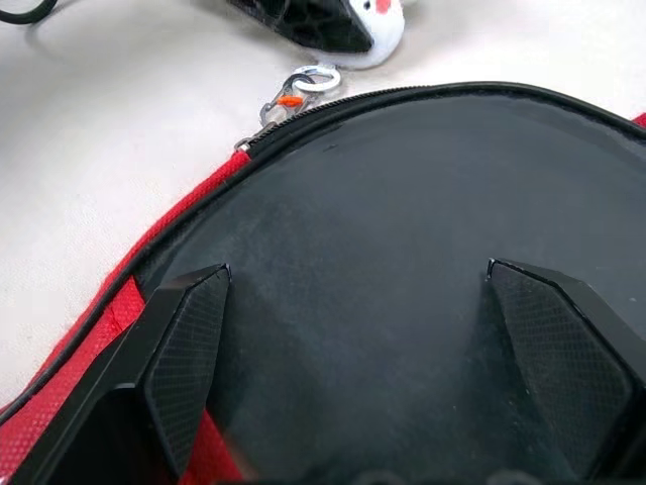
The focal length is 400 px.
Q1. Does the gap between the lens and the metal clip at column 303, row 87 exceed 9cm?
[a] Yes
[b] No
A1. [a] Yes

